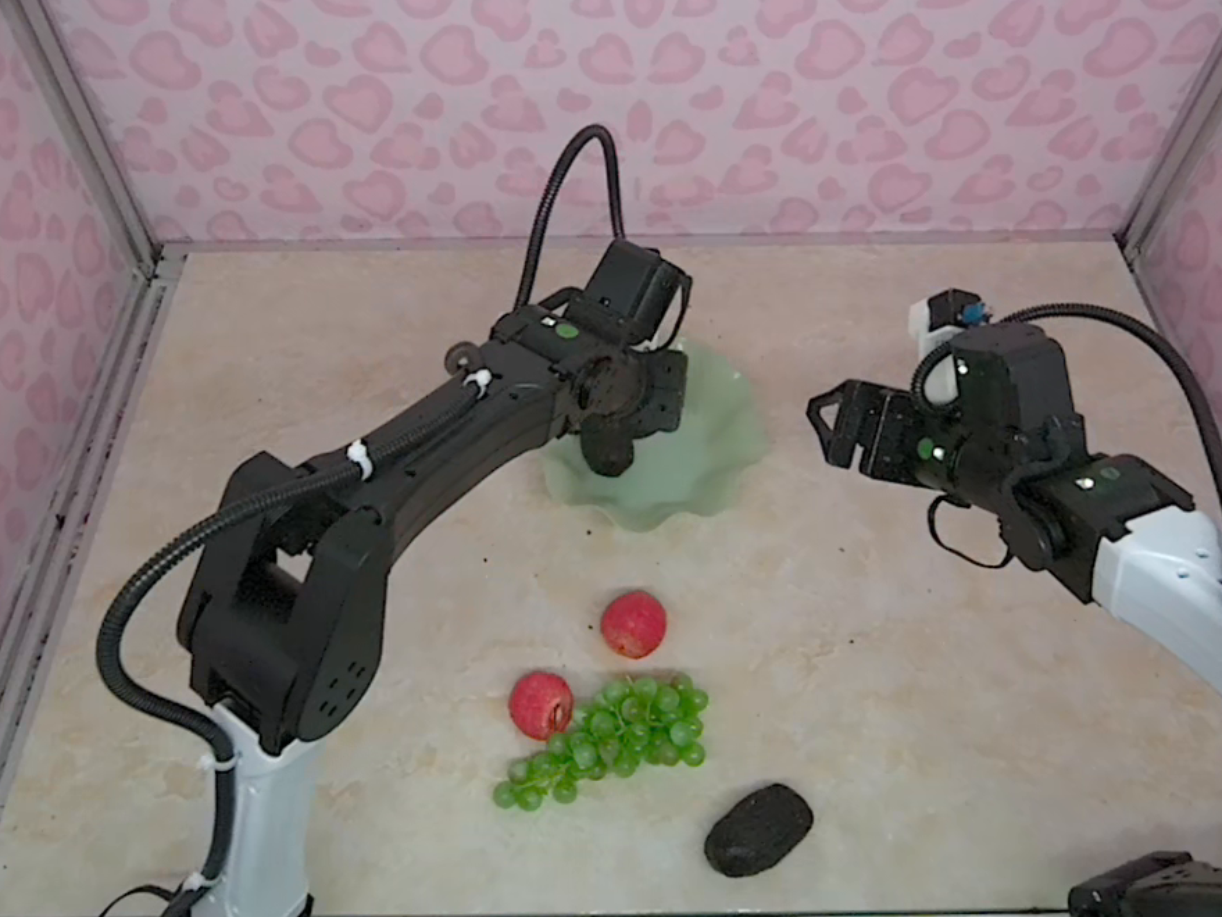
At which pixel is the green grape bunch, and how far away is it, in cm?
(625, 724), 82.9 cm
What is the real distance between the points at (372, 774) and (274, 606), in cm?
39.0
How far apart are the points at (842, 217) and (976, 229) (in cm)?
16.8
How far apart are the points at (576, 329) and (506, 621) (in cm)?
36.6
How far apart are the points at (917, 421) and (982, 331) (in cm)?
9.7
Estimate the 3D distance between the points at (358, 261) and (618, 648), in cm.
57.2
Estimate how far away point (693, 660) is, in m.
0.91
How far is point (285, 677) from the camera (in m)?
0.52
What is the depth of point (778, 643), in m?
0.92
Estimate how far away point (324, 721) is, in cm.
54.1
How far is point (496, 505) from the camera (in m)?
1.01
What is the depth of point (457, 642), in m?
0.93
